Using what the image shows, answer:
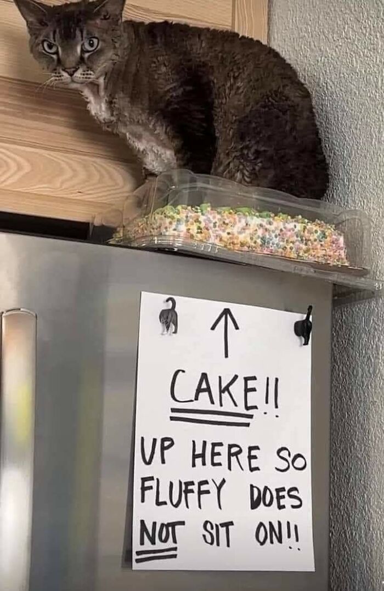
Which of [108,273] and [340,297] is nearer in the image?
[108,273]

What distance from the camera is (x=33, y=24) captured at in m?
1.05

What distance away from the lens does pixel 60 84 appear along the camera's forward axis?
3.57 feet

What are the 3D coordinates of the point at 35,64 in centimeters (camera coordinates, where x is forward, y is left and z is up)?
(112, 25, 37)

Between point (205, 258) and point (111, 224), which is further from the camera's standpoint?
point (111, 224)

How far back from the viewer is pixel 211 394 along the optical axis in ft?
2.64

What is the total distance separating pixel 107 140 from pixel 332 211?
41 centimetres

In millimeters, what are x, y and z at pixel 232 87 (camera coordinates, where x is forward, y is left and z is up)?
(1088, -62, 322)

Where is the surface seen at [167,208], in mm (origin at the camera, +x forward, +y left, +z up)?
(854, 30, 105)

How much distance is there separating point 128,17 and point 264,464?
0.80 metres

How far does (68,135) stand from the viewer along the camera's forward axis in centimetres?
113

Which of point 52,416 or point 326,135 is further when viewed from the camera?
point 326,135

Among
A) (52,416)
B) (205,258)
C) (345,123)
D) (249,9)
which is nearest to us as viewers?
(52,416)

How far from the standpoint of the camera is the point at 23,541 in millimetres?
654

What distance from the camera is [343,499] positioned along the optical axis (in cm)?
96

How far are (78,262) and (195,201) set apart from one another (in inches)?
7.7

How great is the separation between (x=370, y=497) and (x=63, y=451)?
42 centimetres

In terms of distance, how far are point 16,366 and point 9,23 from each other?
686 millimetres

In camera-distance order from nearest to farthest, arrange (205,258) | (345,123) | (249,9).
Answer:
(205,258), (345,123), (249,9)

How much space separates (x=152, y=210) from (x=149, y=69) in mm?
318

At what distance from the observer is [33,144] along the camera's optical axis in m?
1.10

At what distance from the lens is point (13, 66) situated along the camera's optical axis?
1111 millimetres

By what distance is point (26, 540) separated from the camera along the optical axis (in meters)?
0.66
